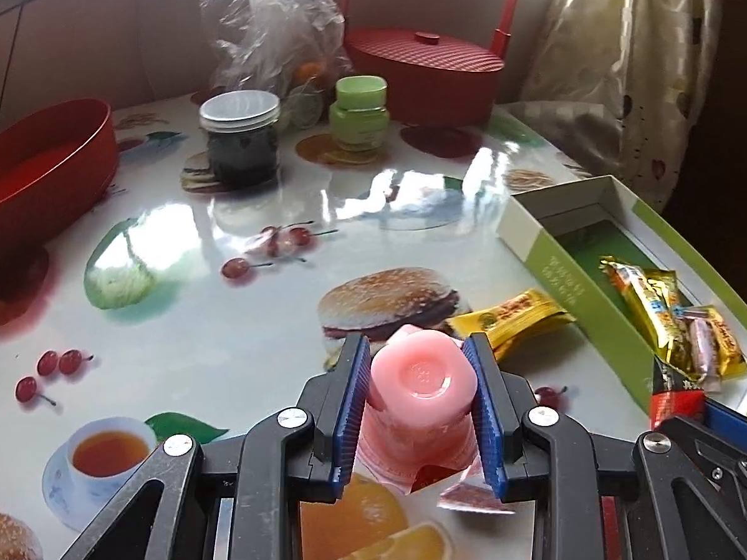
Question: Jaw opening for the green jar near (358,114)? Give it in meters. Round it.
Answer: 0.06

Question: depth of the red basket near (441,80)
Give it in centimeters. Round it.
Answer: 40

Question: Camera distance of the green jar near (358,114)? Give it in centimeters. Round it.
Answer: 34

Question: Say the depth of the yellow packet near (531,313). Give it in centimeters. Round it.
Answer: 22

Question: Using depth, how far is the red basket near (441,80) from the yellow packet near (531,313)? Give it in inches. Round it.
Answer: 11

